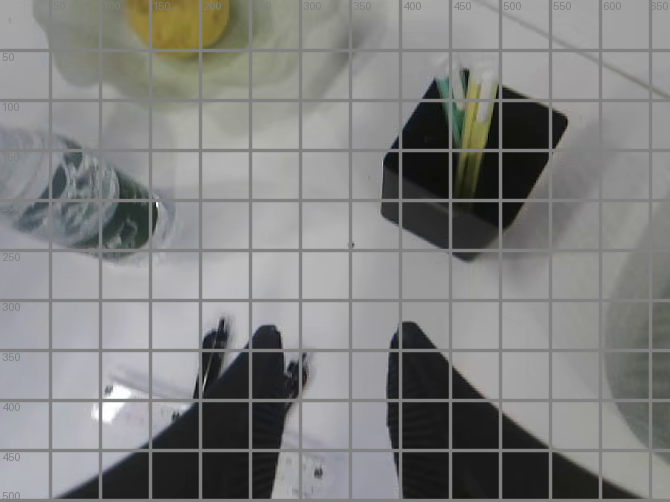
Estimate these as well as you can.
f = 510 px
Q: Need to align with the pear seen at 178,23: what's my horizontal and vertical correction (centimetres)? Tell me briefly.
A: 10.5 cm left and 5.6 cm up to line up with the pear seen at 178,23.
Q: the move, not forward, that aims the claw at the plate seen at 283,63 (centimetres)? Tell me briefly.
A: Just 3.3 cm left and 2.6 cm up.
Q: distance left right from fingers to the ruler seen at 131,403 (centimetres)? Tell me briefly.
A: Looks like 13.5 cm left.
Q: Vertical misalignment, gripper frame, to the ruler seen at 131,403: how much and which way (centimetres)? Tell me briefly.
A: Target offset 18.0 cm down.
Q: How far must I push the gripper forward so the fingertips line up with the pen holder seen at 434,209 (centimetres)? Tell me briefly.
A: Approximately 16.6 cm.
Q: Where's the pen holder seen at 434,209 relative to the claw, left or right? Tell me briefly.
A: Right!
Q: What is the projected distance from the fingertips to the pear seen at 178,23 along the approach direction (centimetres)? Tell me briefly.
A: I'd say 30.4 cm.
